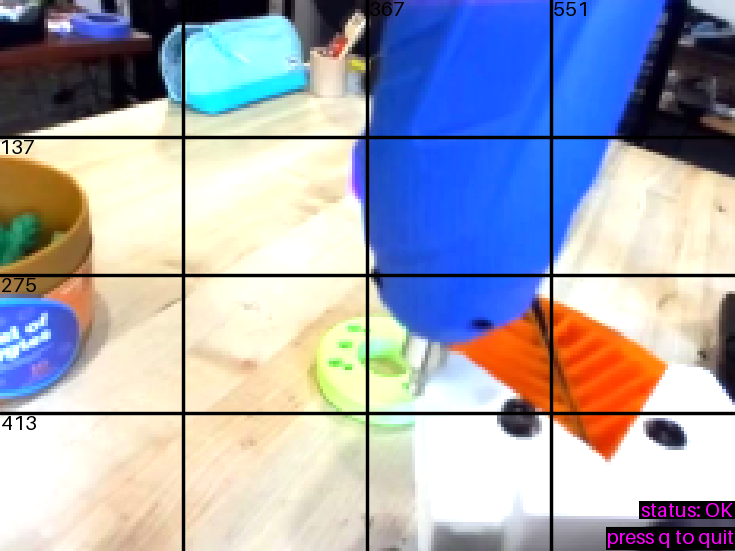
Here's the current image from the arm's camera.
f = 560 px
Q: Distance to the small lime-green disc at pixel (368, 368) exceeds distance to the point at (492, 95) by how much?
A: 30.0 centimeters
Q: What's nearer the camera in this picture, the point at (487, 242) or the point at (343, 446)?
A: the point at (487, 242)
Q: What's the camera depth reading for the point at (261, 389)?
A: 35.7 centimeters
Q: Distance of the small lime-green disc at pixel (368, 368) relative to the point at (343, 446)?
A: 5.7 centimeters
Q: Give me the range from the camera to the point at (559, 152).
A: 7.2 centimeters
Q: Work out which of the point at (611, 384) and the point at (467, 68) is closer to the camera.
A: the point at (467, 68)
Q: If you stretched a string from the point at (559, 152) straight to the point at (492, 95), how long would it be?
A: 1.2 centimeters
